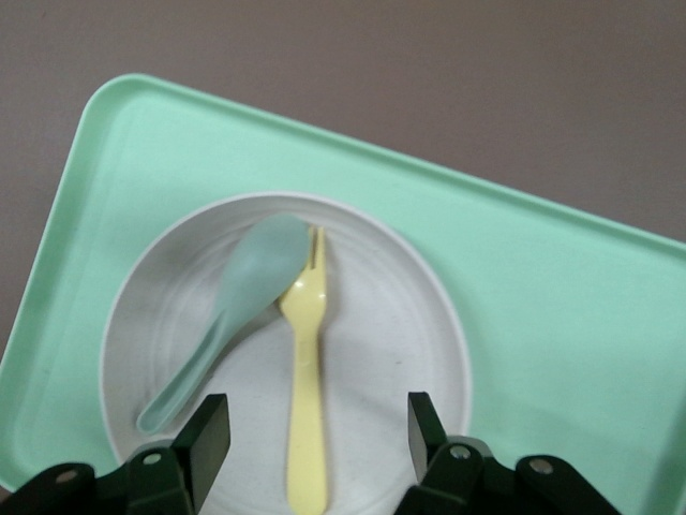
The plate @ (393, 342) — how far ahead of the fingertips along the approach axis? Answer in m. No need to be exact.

0.07 meters

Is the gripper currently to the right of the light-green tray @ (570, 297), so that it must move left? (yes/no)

no

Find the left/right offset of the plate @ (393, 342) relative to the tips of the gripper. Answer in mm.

38 millimeters to the right

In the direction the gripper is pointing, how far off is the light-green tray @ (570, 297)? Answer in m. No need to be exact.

0.06 meters

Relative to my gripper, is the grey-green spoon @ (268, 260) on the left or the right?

left

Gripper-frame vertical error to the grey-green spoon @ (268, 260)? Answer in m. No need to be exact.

0.05 meters up

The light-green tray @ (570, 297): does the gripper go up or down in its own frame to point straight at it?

up

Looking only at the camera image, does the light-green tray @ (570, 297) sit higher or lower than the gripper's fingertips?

higher

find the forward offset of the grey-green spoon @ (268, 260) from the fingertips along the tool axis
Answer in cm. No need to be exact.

6 centimeters

